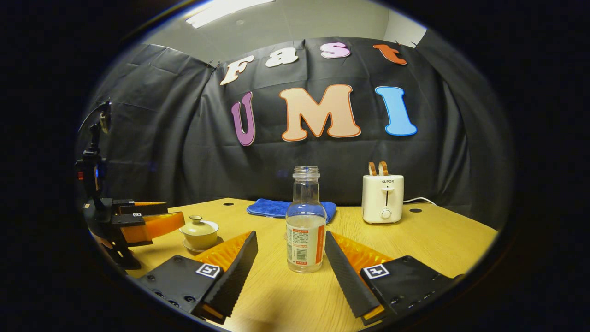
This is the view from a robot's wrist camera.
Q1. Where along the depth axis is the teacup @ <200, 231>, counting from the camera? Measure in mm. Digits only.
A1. 218

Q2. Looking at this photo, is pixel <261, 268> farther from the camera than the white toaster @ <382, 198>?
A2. No

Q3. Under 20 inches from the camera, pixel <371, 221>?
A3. Yes

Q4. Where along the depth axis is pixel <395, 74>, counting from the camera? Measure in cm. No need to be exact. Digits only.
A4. 48

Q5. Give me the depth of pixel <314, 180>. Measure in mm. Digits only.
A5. 200

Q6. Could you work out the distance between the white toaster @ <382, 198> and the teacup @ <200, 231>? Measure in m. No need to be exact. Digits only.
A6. 0.45

